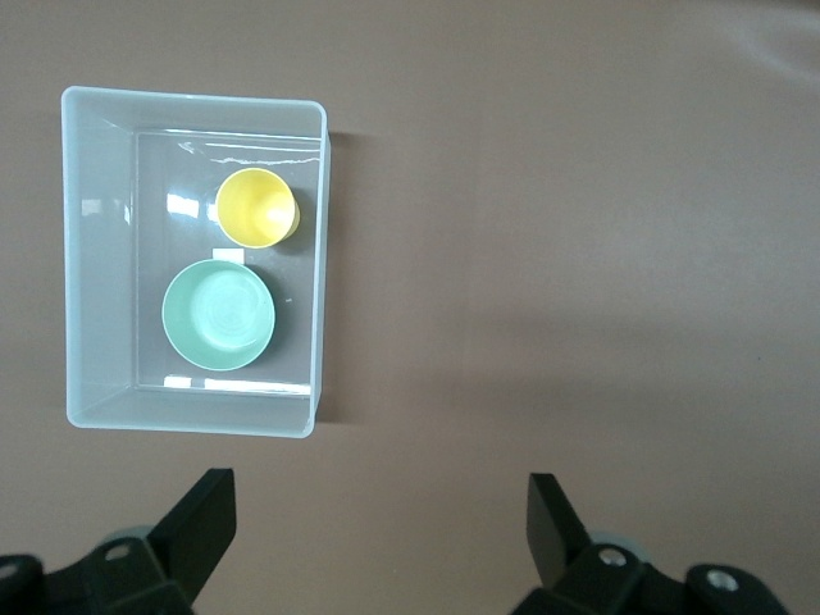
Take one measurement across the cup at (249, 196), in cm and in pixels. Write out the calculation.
True size ~ 8.8 cm
Opposite edges: (237, 171), (274, 245)
Size in pixels = sqrt((274 - 237)**2 + (245 - 171)**2) = 83 px
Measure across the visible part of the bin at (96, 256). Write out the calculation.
True size ~ 31.9 cm
Opposite edges: (186, 431), (197, 96)
Size in pixels = sqrt((197 - 186)**2 + (431 - 96)**2) = 335 px
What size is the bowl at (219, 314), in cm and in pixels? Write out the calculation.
True size ~ 11.9 cm
Opposite edges: (162, 315), (276, 315)
Size in pixels = 276 - 162 = 114 px
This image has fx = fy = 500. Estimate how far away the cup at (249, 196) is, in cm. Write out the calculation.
Depth = focal length * true size / size in pixels = 500 * 8.8 / 83 = 53.0 cm
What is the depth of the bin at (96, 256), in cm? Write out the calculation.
Depth = focal length * true size / size in pixels = 500 * 31.9 / 335 = 47.6 cm
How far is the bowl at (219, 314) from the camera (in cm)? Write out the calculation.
Depth = focal length * true size / size in pixels = 500 * 11.9 / 114 = 52.2 cm
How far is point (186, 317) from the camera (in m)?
0.56
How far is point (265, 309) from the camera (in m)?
0.57
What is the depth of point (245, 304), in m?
0.57
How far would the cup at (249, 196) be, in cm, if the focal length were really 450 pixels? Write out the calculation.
Depth = focal length * true size / size in pixels = 450 * 8.8 / 83 = 47.7 cm
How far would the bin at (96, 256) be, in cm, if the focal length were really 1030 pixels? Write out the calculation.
Depth = focal length * true size / size in pixels = 1030 * 31.9 / 335 = 98.1 cm
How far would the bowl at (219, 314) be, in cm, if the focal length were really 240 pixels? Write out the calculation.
Depth = focal length * true size / size in pixels = 240 * 11.9 / 114 = 25.1 cm
